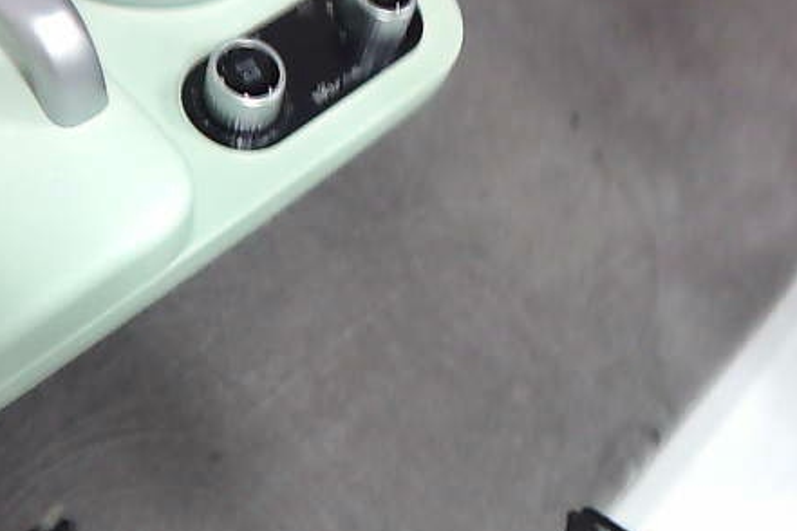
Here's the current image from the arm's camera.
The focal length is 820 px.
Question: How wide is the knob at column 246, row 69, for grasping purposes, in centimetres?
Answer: 3.3 cm.

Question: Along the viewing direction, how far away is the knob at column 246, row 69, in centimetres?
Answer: 34.2 cm.

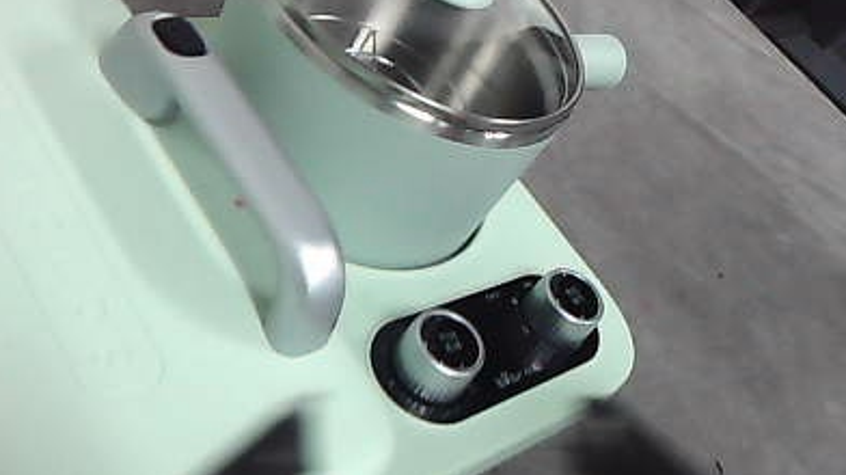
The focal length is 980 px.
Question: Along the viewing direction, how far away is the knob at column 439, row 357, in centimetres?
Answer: 38.5 cm.

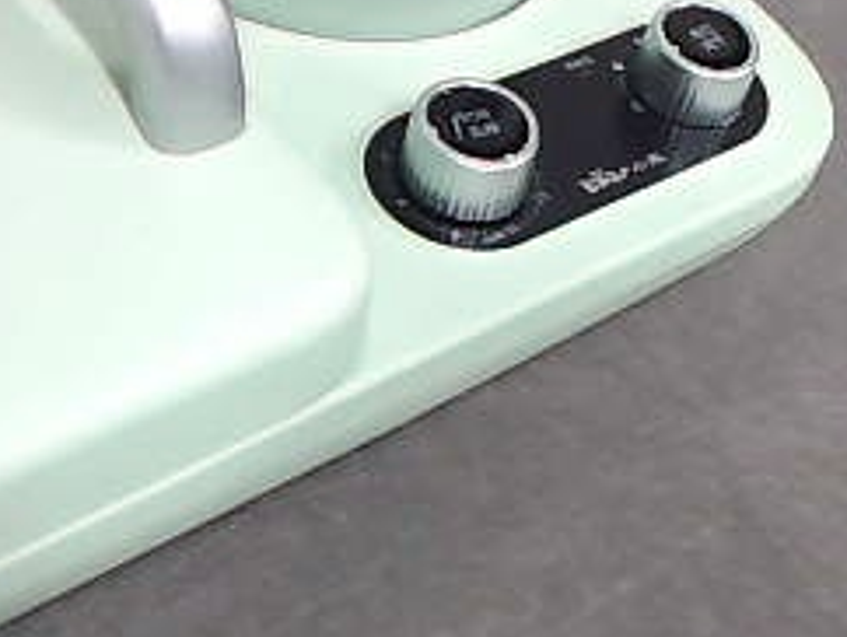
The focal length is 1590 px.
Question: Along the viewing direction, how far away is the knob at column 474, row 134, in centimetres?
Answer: 40.4 cm.

